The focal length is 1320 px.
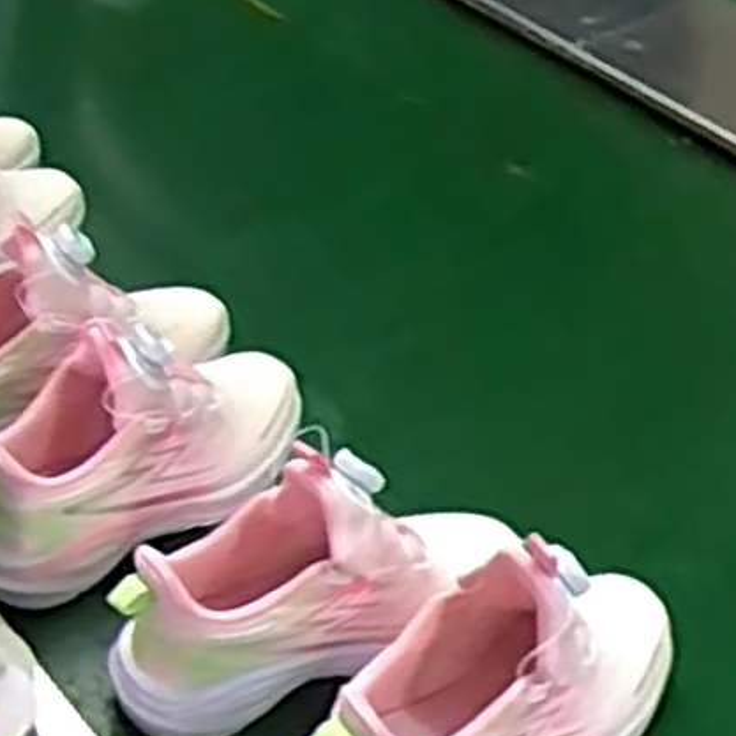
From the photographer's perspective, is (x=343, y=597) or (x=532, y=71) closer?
(x=343, y=597)

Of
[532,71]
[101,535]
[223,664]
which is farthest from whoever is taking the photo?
[532,71]

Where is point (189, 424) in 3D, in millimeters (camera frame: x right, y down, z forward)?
(-105, 33, 774)

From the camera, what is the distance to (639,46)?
1311 mm

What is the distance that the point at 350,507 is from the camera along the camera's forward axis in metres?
0.67

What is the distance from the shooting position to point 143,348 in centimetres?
74.1

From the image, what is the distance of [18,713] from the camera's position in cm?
64.7

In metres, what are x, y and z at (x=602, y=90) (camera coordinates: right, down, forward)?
(0.229, -0.270, 1.318)

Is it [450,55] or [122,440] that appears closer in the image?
[122,440]

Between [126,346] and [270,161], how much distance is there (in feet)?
2.14

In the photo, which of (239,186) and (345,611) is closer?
(345,611)

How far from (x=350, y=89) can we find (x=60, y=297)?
645mm

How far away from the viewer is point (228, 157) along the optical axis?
137.3 centimetres

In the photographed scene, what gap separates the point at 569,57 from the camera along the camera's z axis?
132.6 centimetres

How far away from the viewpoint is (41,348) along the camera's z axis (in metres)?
0.79

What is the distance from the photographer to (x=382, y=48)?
4.576 ft

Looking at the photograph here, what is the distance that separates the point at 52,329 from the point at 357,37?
28.68 inches

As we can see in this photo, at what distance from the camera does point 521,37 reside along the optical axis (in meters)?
1.36

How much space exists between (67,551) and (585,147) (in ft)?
2.19

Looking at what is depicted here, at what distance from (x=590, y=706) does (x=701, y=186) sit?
64.3 centimetres

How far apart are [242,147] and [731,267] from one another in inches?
20.65

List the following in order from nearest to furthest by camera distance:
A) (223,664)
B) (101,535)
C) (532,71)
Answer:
(223,664)
(101,535)
(532,71)

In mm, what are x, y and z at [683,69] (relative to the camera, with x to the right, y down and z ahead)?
(306, -288, 1310)
